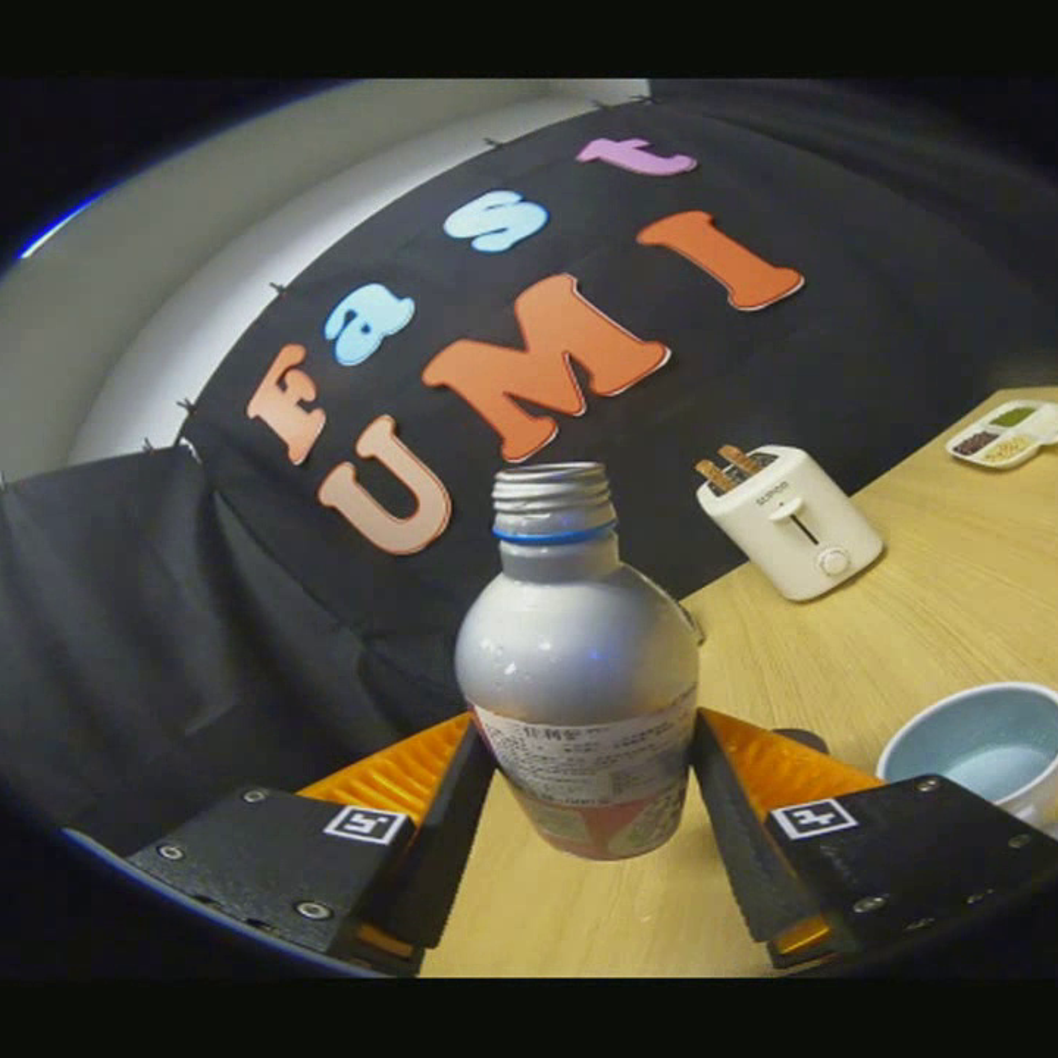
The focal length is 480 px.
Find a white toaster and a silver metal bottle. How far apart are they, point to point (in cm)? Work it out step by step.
White toaster: pixel (792, 519), depth ≈ 41.4 cm
Silver metal bottle: pixel (576, 669), depth ≈ 10.0 cm
Gap in the image plane ≈ 21.5 cm
Depth gap = 41.4 - 10.0 = 31.4 cm
Distance = √(gap in the image plane² + depth gap²) = √(21.5² + 31.4²) = 38.1 cm
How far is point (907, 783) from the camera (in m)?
0.069
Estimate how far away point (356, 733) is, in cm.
94.1
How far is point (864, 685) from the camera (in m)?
0.275
